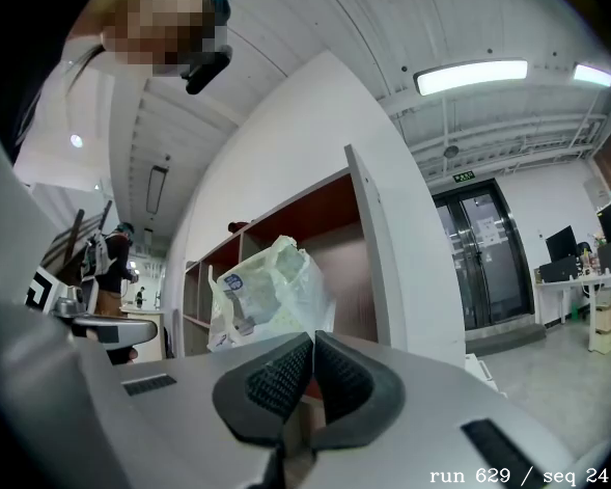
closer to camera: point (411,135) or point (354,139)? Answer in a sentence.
Point (354,139) is nearer.
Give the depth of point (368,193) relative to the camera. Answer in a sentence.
I'd say 16 cm.
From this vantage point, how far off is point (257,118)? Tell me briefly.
97 cm or so.
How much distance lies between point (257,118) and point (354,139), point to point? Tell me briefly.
Just about 103 cm.
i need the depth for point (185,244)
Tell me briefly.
Maybe 141 cm.
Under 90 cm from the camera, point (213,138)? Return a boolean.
false
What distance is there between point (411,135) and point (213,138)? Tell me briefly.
approx 234 cm
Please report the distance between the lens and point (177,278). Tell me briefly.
Roughly 139 cm from the viewpoint.
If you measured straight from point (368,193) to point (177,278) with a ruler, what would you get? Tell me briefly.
Close to 192 cm.
